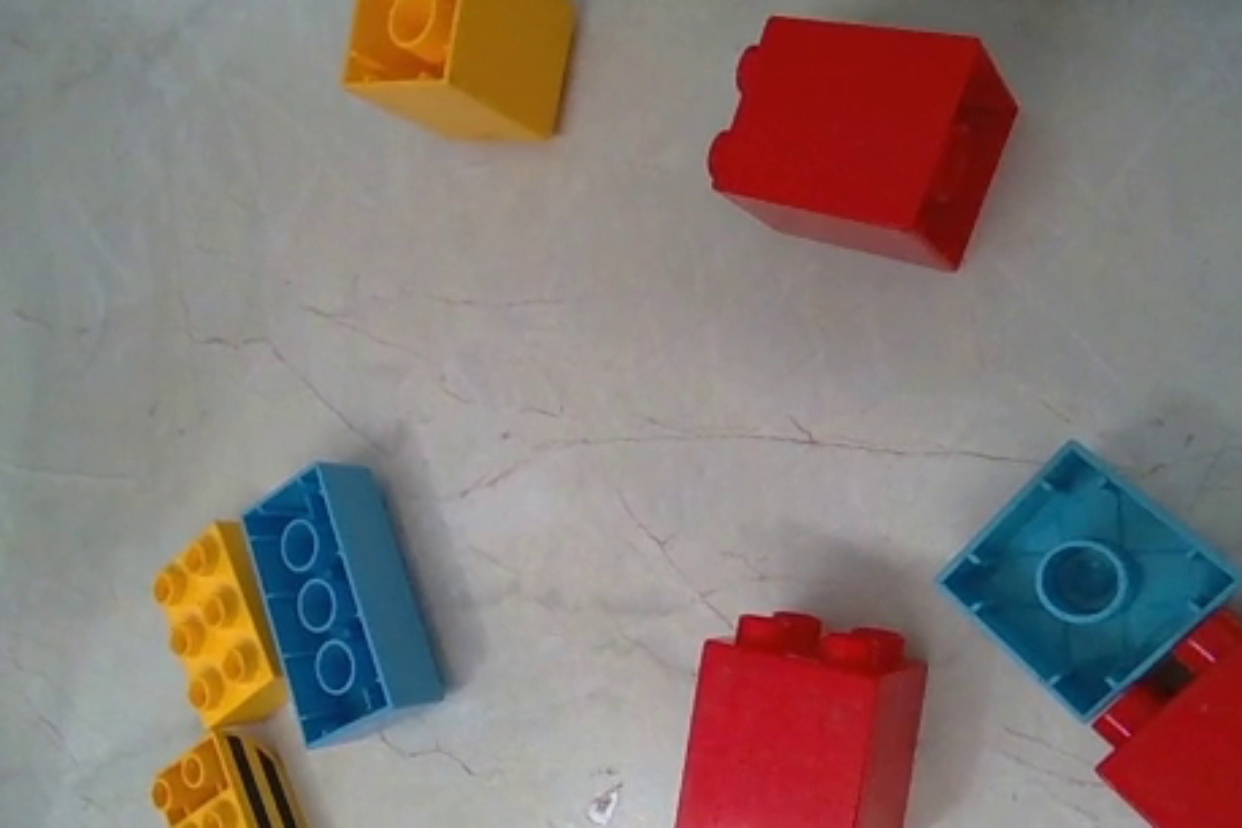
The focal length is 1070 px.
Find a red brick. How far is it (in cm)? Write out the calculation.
Location: (796, 767)
Edge pixels: (689, 738), (909, 771)
Span in pixels = √((909 − 689)² + (771 − 738)²) = 222 px
Actual span ≈ 4.0 cm
Depth = focal length × actual span / span in pixels = 1070 × 4.0 / 222 = 19.3 cm
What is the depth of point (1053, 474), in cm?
16.9
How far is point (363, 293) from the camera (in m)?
0.285
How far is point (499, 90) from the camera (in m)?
0.231
